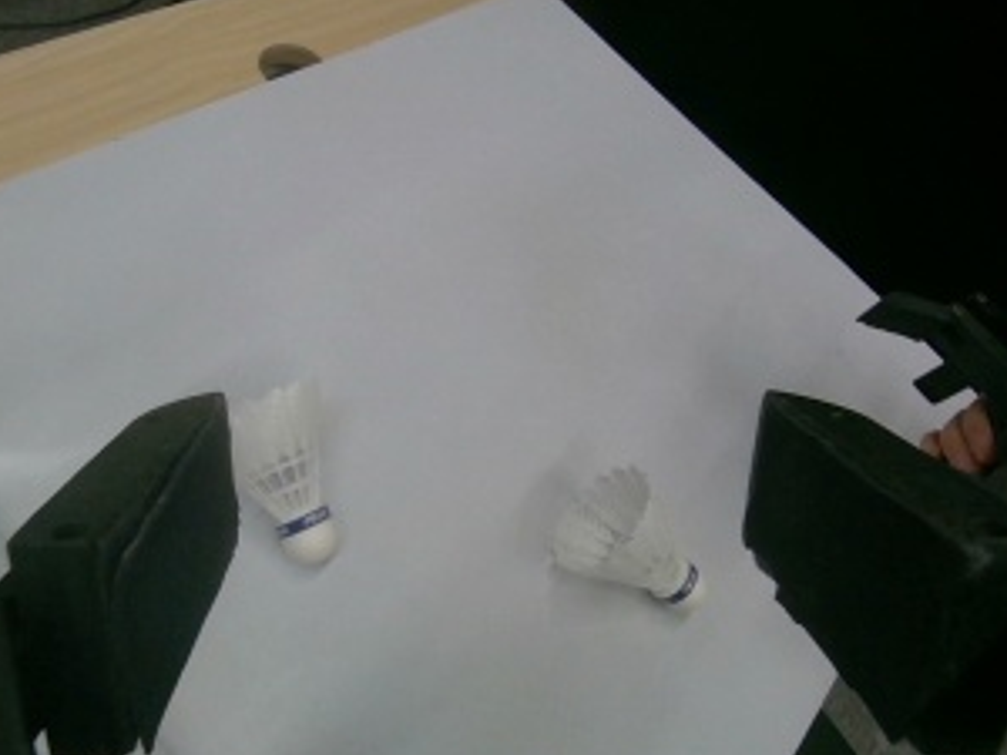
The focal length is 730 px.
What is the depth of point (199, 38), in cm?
49.7
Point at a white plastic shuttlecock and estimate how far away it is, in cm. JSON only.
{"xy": [636, 535], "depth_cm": 34.3}
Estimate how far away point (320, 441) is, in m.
0.37
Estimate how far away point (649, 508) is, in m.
0.34
